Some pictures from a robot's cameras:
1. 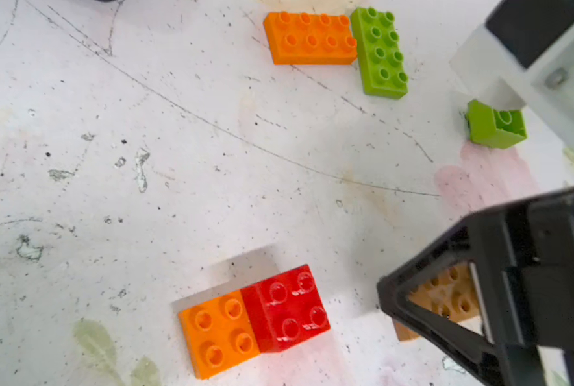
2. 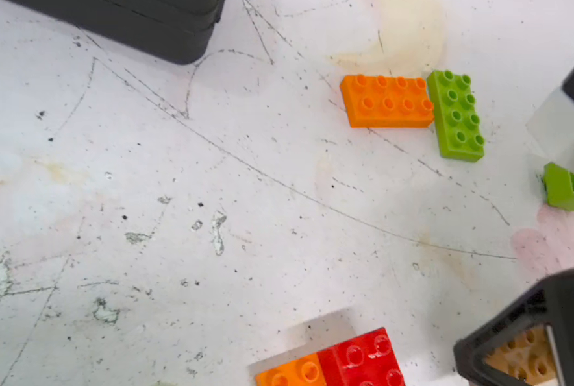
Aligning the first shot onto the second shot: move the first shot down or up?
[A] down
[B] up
A
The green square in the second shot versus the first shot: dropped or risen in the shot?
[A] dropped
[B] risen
A
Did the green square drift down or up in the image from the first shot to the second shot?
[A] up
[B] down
B
